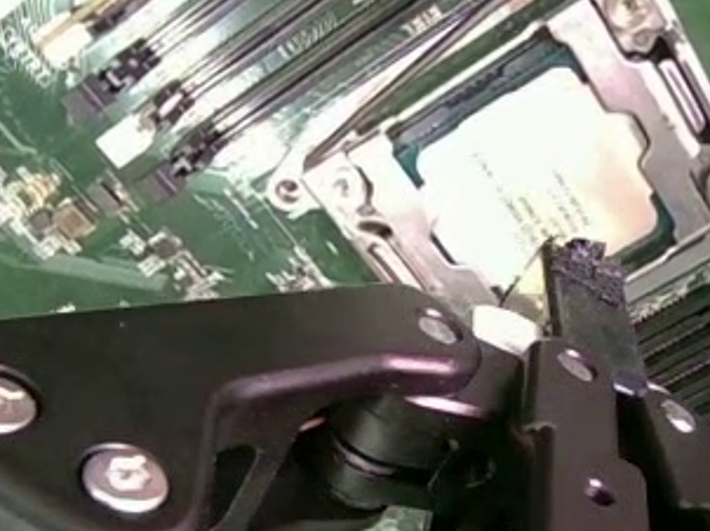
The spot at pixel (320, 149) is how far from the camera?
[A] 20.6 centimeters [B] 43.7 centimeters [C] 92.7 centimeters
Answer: [A] 20.6 centimeters
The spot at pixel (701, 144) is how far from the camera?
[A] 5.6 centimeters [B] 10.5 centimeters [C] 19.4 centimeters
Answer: [C] 19.4 centimeters
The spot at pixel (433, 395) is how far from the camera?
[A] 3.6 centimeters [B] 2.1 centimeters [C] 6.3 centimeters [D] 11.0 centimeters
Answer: [D] 11.0 centimeters
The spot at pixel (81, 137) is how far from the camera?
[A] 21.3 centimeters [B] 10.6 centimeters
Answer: [A] 21.3 centimeters
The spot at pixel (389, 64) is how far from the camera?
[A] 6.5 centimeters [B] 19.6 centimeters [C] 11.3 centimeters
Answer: [B] 19.6 centimeters
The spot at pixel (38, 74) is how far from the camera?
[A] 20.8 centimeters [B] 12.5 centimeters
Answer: [A] 20.8 centimeters
